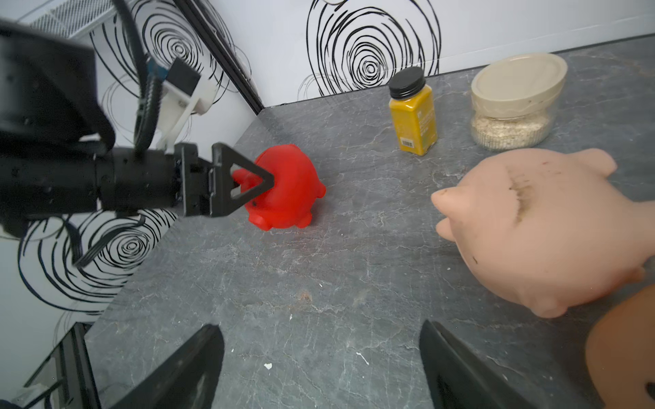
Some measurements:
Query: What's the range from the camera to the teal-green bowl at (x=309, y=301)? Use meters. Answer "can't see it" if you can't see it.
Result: can't see it
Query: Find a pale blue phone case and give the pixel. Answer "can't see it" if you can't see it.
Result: can't see it
